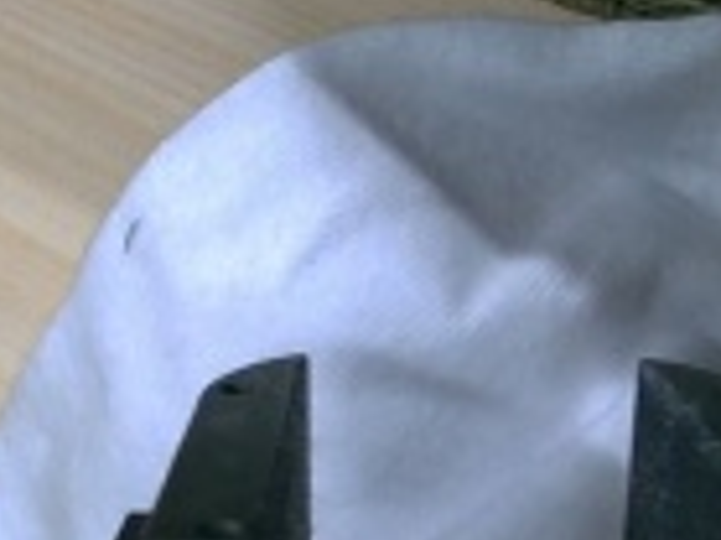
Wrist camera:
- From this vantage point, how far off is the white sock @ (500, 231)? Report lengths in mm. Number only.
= 116
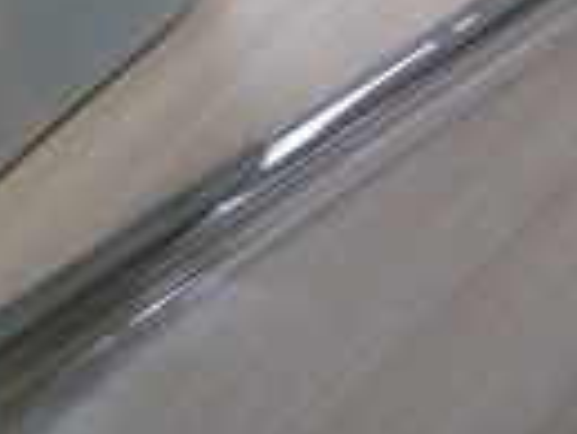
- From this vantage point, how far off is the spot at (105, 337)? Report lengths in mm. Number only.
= 172
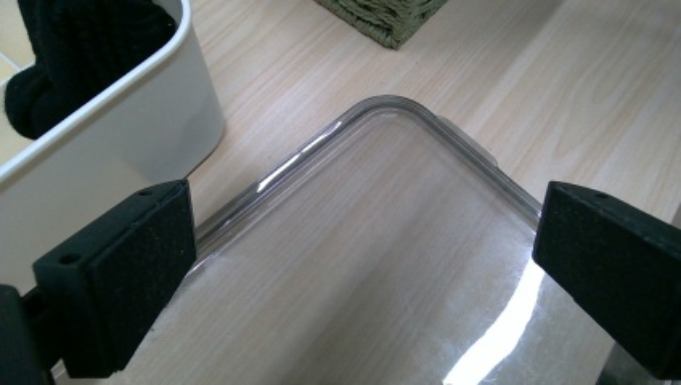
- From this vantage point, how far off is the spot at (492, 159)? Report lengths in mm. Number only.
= 191
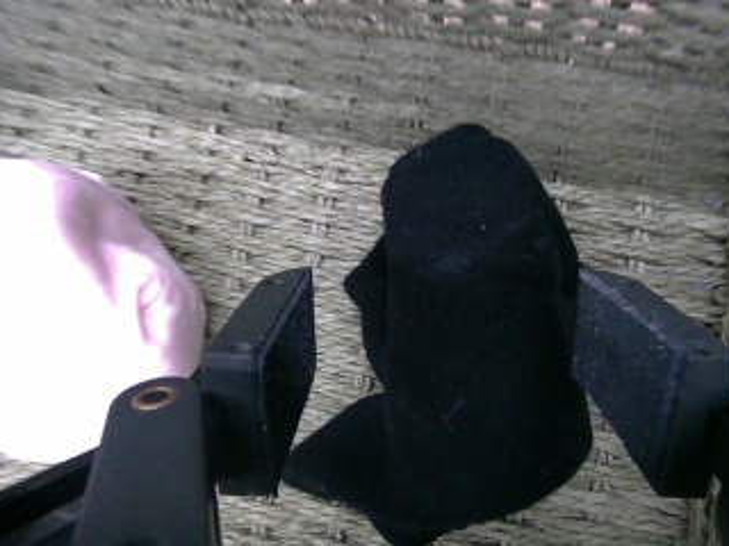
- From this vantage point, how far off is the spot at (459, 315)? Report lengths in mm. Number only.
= 104
